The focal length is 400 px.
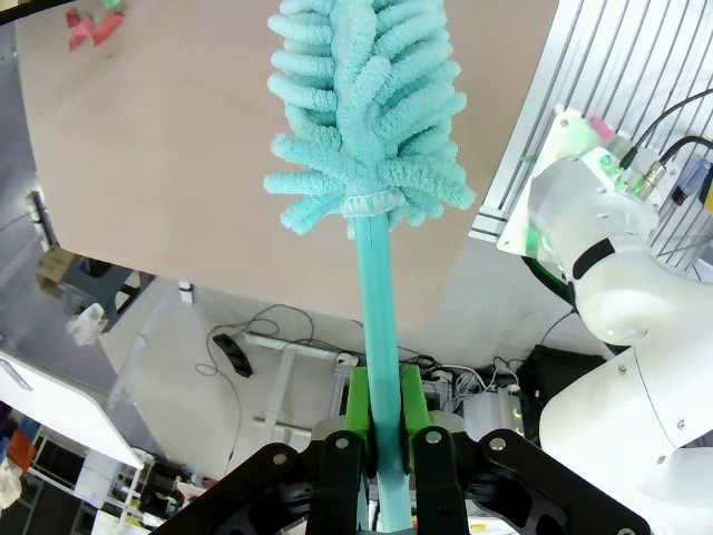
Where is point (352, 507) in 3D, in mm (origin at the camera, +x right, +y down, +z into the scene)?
(-2, 51, 78)

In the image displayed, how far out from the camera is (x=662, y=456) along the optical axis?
245 millimetres

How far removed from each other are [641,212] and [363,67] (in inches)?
19.93

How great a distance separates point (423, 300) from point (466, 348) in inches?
57.34

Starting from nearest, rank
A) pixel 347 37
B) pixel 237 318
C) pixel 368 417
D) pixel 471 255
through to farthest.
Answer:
pixel 347 37
pixel 368 417
pixel 471 255
pixel 237 318

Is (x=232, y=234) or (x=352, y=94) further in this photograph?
(x=232, y=234)

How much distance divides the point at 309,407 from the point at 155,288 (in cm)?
120.6

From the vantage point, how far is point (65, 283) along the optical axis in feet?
4.429

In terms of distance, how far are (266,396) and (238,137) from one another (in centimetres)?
230.8

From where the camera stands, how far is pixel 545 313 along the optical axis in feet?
5.501

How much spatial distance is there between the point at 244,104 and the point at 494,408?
6.433ft

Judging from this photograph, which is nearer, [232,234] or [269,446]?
[269,446]

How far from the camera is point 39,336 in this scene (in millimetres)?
2338

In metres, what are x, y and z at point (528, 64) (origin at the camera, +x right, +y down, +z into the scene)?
(0.155, -0.193, 0.315)

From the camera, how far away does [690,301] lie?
10.62 inches

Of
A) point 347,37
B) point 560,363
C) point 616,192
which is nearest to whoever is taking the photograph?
point 347,37

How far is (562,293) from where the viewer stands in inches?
20.10

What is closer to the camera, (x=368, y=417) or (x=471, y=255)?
(x=368, y=417)

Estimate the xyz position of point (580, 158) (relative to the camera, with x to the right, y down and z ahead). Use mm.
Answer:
(301, -157, 479)

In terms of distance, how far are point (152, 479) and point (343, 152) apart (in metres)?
5.352

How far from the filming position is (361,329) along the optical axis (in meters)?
1.902

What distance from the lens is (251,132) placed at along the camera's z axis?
0.391m

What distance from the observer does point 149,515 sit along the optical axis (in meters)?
3.565
